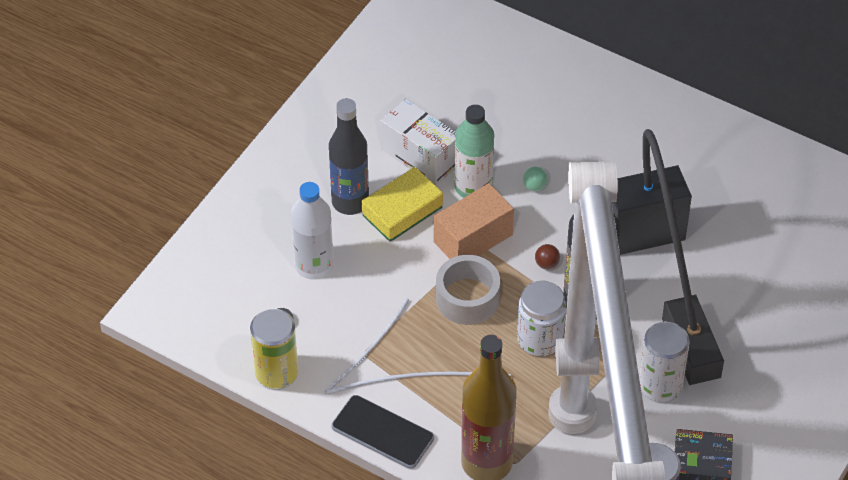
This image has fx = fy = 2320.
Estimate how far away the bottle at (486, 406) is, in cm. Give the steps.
Real size: about 7.4 cm
Endpoints: (462, 406), (515, 408)
Size in pixels = sqrt((515 - 462)^2 + (408 - 406)^2) = 53 px
Depth = focal length * real size / size in pixels = 2320 * 7.4 / 53 = 323.9 cm
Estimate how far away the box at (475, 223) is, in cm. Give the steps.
Real size: about 12.8 cm
Endpoints: (438, 245), (509, 204)
Size in pixels = sqrt((509 - 438)^2 + (245 - 204)^2) = 82 px
Depth = focal length * real size / size in pixels = 2320 * 12.8 / 82 = 362.1 cm
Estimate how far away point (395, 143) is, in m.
3.713
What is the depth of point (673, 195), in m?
3.552
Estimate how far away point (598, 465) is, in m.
3.396
